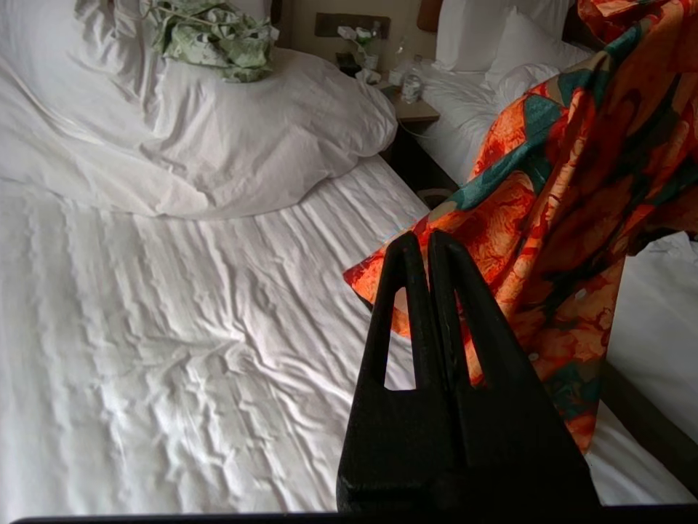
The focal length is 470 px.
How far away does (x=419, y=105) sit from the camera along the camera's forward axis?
6.410 ft

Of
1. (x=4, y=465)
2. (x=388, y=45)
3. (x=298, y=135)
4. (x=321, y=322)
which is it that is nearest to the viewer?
(x=4, y=465)

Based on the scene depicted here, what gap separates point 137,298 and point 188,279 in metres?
0.100

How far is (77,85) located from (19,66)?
147mm

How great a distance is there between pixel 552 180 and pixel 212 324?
75.2 centimetres

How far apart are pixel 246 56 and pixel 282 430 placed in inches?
30.45

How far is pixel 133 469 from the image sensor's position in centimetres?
66.1

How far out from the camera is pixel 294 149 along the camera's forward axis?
43.62 inches

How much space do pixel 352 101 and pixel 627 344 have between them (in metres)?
1.052

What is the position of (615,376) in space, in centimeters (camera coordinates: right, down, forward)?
(81.5, 35.1, 136.4)

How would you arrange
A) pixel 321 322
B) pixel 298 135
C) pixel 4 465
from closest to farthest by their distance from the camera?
pixel 4 465 → pixel 321 322 → pixel 298 135

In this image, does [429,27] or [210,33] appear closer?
[210,33]

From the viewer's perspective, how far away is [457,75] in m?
2.068

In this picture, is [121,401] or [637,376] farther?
[637,376]

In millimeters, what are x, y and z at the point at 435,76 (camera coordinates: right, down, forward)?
(378, -817, 2031)

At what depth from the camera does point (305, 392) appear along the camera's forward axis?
0.792 metres

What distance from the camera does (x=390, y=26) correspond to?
6.671 ft

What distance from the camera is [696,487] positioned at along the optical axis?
1.209 meters

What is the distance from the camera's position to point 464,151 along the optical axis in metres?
1.799

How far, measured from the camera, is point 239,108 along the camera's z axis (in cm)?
103.5

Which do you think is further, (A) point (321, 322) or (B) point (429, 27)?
(B) point (429, 27)

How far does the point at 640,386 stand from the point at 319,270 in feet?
3.321

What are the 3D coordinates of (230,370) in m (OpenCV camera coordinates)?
(-0.201, 0.185, 0.805)
